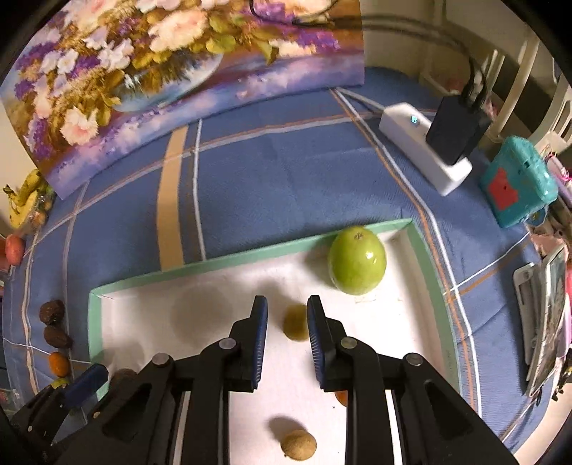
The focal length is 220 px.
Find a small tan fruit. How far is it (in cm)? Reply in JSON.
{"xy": [296, 324], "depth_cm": 13.9}
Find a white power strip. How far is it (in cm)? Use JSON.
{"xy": [422, 147], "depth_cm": 17.4}
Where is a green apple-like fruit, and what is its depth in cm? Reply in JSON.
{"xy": [358, 265], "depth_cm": 11.9}
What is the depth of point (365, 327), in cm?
14.4
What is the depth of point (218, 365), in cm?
6.4
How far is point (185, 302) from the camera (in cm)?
16.3
